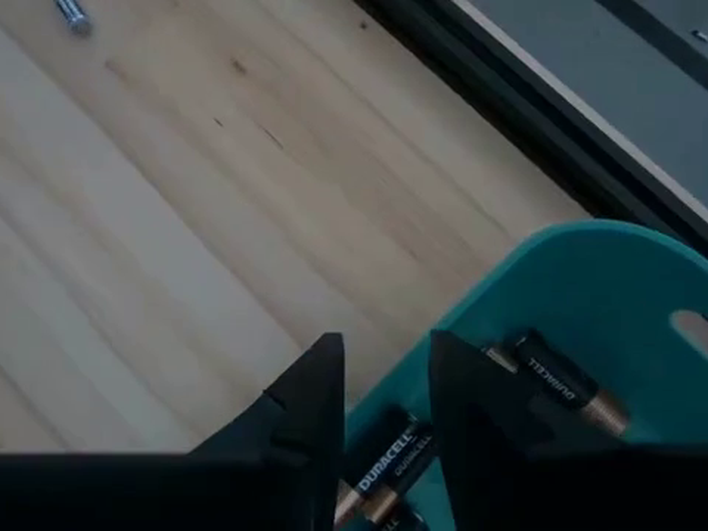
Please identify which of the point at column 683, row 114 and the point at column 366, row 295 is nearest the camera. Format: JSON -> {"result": "point at column 366, row 295"}
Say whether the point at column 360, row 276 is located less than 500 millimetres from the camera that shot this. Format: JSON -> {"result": true}
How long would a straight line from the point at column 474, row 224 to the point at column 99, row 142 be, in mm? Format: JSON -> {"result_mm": 169}
